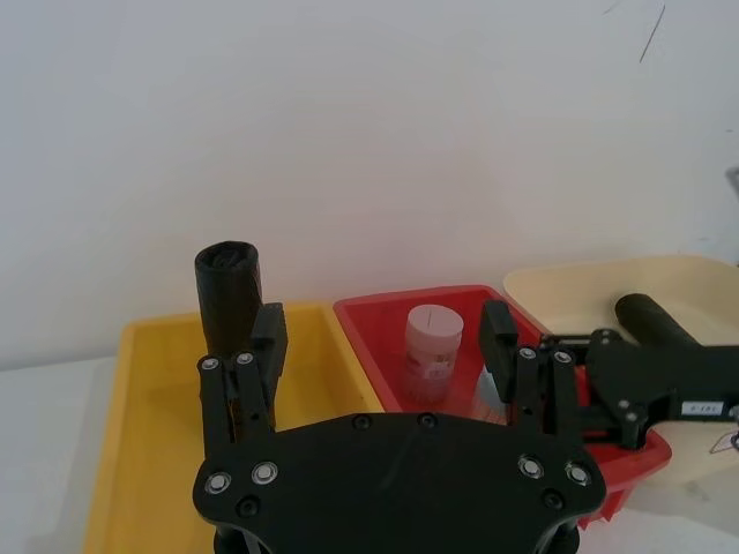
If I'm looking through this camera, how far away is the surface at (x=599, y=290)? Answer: 64.2cm
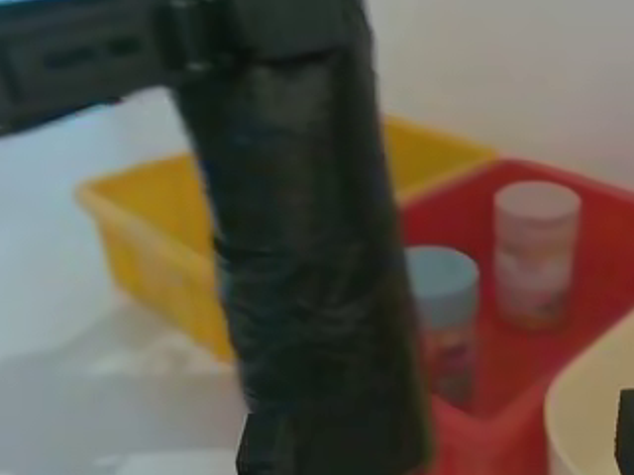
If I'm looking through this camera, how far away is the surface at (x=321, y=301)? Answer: 18.7cm
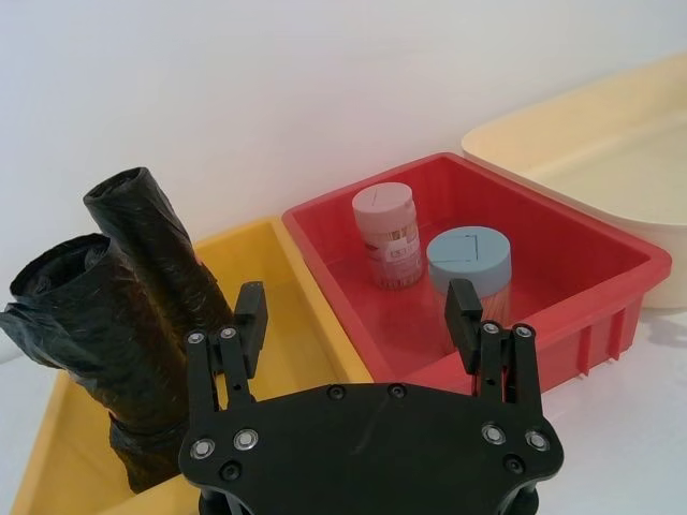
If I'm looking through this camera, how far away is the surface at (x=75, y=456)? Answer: 25.7cm
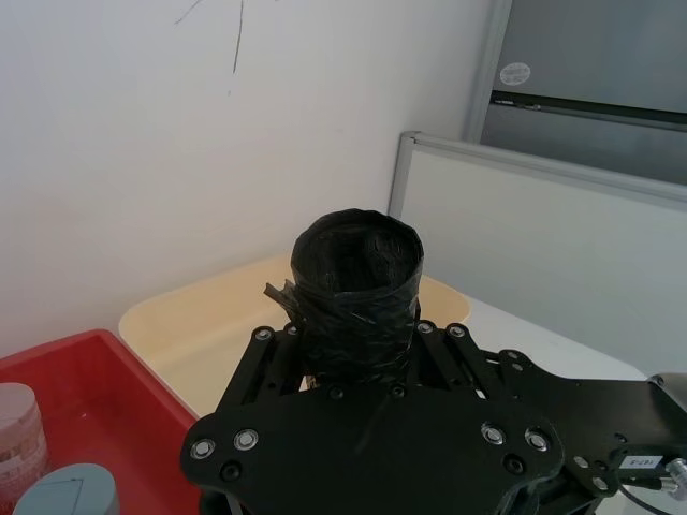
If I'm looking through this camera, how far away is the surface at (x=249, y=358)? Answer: 14.9cm
